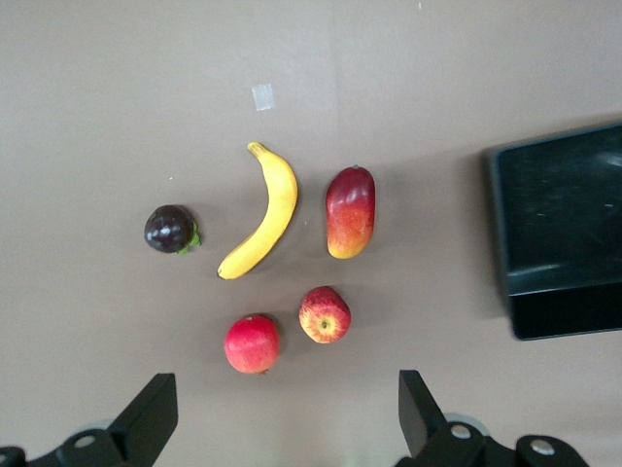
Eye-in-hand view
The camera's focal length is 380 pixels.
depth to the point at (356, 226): 46.9 centimeters
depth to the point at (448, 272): 54.9 centimeters
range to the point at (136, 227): 52.2 centimeters
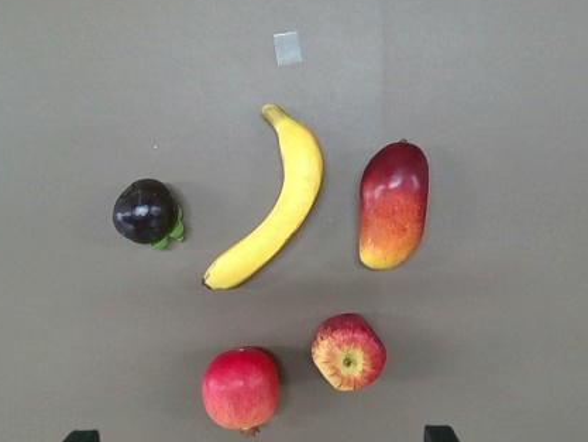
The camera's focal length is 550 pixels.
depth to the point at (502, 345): 55.6 centimeters
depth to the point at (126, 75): 54.5 centimeters
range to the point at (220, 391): 50.9 centimeters
